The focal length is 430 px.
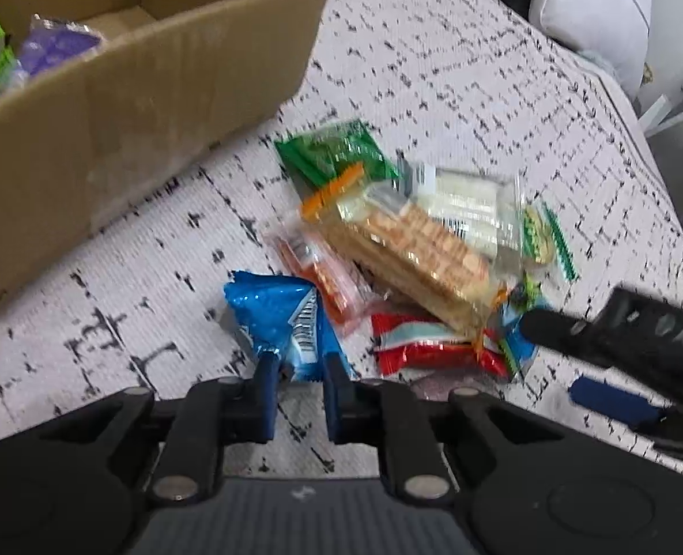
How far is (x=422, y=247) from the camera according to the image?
18.9cm

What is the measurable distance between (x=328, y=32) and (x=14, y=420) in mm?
320

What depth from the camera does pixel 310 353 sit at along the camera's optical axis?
0.485 ft

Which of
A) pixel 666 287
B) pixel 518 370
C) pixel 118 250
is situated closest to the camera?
pixel 118 250

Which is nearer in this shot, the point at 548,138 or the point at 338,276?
the point at 338,276

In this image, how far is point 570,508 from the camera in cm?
5.2

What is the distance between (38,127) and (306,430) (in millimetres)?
152

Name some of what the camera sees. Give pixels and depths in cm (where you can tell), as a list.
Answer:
- cardboard box (89, 117): 10.9 cm
- red packet (428, 348): 19.2 cm
- purple packet (56, 45): 15.9 cm
- patterned bedspread (422, 66): 31.6 cm
- blue snack packet (276, 318): 15.1 cm
- orange packet (319, 274)

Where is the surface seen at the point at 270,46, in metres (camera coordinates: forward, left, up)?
(0.162, 0.029, 0.098)

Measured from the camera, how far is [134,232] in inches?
7.15

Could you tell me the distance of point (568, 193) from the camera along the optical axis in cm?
33.7

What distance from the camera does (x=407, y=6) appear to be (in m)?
0.36

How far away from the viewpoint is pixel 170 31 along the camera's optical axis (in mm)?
110

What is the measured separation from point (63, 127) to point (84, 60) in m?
0.02

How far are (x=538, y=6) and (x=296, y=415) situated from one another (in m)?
0.55

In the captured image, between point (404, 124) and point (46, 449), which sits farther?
point (404, 124)

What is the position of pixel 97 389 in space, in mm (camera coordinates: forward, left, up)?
(148, 97, -47)

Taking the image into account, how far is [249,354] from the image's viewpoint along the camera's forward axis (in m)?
0.18
